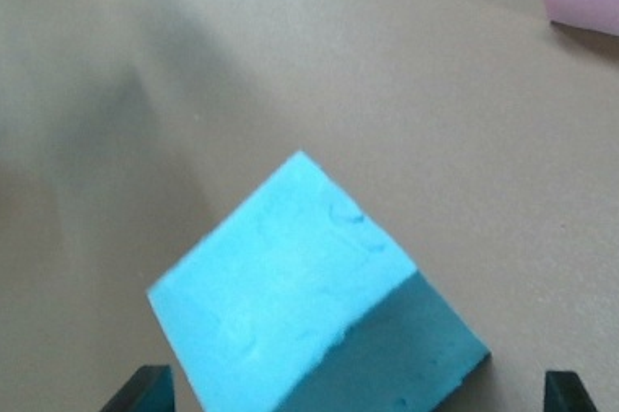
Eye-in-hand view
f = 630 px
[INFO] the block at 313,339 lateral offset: Left by 0.4 in.
